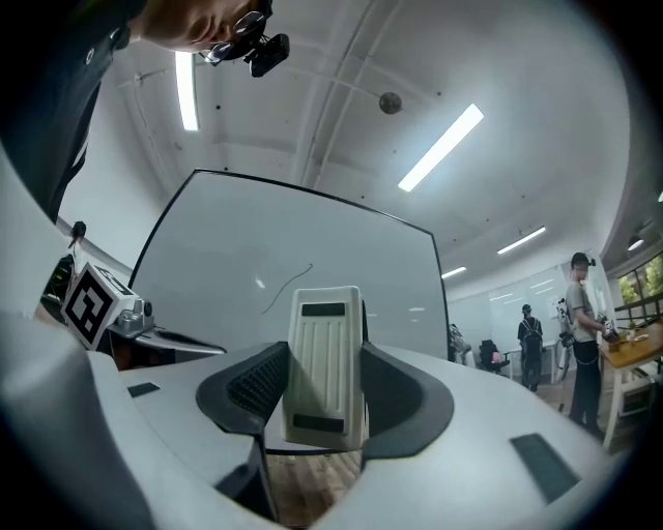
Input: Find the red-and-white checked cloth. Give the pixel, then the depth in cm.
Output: No red-and-white checked cloth in view, so I can't say.
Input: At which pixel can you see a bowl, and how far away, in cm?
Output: I don't see a bowl.
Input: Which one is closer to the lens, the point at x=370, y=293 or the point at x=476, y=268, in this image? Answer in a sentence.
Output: Measured from the camera, the closer of the point at x=370, y=293 and the point at x=476, y=268 is the point at x=370, y=293.
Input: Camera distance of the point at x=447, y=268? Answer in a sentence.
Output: The estimated depth of the point at x=447, y=268 from the camera is 415 cm.
